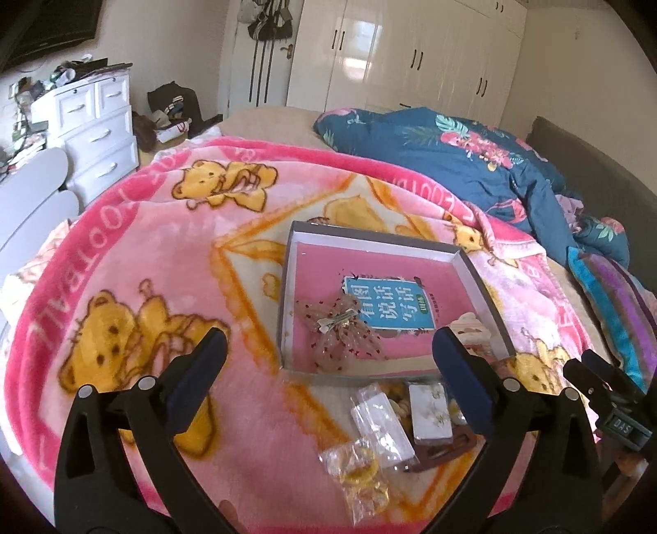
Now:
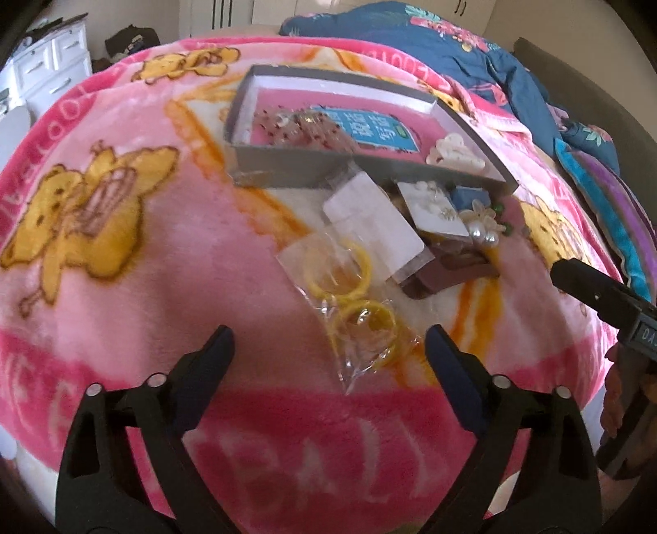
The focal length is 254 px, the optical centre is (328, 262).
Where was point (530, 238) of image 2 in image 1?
hidden
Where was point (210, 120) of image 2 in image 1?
[255, 294]
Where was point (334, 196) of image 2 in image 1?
[360, 406]
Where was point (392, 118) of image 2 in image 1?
[416, 284]
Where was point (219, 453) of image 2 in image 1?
out of view
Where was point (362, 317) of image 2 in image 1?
[369, 490]
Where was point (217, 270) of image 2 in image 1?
[277, 458]
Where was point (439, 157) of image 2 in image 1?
hidden
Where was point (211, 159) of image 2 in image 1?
[260, 346]
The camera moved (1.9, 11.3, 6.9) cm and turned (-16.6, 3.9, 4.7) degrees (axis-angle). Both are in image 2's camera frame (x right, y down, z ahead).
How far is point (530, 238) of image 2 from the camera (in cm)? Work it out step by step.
In image 1: hidden, so can't triangulate
Estimated depth ≈ 23.0 cm
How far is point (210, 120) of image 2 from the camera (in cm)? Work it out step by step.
In image 1: (255, 294)
Lens distortion: too large to triangulate
Estimated depth ≈ 22.3 cm
